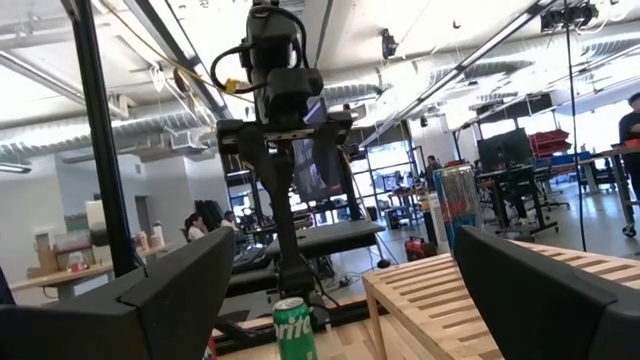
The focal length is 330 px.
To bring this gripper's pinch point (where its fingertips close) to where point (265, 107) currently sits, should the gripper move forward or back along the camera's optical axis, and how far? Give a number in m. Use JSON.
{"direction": "forward", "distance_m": 0.317}

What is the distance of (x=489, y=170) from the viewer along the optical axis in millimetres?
4382

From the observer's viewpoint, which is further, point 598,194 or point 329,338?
point 598,194

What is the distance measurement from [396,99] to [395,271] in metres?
5.101

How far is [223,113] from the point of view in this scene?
4.421m

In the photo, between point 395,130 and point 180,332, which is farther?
point 395,130

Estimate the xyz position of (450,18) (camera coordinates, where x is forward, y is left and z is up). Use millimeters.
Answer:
(3936, -1616, 2010)

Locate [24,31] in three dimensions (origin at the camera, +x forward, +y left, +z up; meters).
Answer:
(2.634, 2.388, 1.238)

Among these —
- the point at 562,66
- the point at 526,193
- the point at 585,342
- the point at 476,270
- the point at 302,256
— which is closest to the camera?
the point at 585,342

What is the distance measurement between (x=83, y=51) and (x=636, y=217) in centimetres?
522.4

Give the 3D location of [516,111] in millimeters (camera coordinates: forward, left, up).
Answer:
(5528, -3399, 1231)

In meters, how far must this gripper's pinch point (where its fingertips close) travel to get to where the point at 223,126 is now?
0.326

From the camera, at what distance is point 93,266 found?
219.7 centimetres

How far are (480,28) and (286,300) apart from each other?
483.3 centimetres

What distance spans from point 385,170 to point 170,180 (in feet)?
11.533

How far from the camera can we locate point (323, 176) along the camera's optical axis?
422mm

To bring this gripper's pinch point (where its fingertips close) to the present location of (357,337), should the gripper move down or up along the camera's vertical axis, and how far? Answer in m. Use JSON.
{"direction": "down", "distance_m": 0.299}

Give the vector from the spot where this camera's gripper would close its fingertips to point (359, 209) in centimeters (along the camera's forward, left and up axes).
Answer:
(146.8, -19.0, -10.8)

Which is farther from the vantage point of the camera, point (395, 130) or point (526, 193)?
point (395, 130)

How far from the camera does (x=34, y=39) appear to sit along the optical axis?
2678 mm

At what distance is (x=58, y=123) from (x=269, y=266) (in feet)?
13.787

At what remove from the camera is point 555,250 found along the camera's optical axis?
1.397 ft

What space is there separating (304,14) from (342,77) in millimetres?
1371

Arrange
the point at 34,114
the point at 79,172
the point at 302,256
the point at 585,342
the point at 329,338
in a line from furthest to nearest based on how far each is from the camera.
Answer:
the point at 79,172, the point at 34,114, the point at 302,256, the point at 329,338, the point at 585,342

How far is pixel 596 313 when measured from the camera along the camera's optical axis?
2.30 inches

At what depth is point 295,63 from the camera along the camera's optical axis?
448 millimetres

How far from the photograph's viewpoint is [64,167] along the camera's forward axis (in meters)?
4.086
